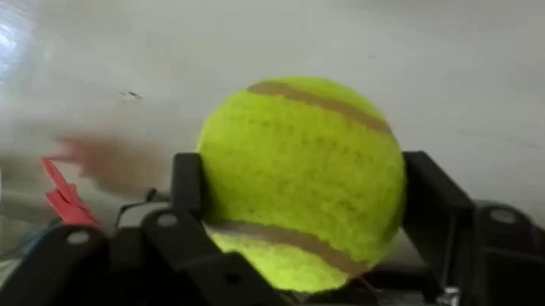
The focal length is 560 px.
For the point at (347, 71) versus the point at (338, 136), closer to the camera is the point at (338, 136).
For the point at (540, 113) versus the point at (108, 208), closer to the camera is the point at (540, 113).
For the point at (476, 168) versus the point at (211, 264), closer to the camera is the point at (211, 264).
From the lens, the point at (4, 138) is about 34cm away.
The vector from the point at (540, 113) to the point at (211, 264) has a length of 23cm.
